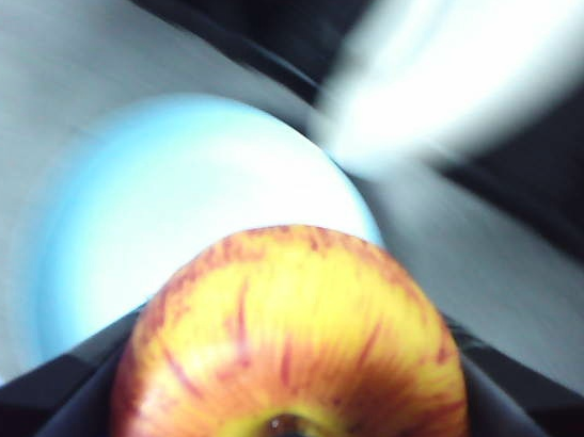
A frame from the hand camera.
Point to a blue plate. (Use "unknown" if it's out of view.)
column 182, row 196
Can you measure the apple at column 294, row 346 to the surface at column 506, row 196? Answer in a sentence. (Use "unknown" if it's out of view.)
distance from the apple at column 294, row 346 to the surface at column 506, row 196 is roughly 8.2 inches
